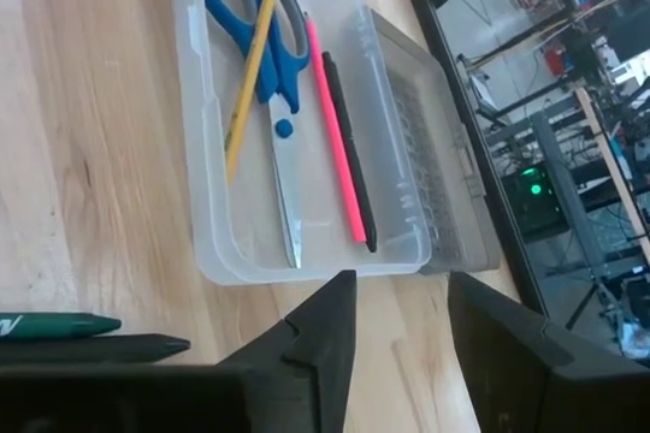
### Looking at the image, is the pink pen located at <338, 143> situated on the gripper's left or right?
Left.

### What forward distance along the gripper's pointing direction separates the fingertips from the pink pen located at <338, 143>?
Around 15.5 centimeters.

